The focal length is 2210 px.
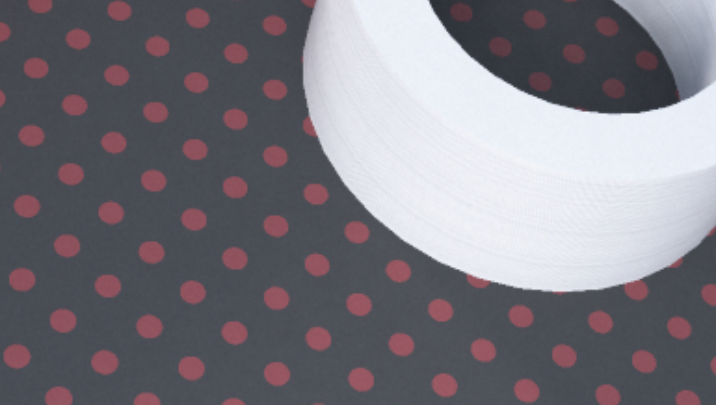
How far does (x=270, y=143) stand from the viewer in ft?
1.641

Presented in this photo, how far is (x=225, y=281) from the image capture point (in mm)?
479

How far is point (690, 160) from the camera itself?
461 millimetres

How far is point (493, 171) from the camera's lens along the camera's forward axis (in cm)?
45.9

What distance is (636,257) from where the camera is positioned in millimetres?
489

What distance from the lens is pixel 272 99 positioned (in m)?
0.507
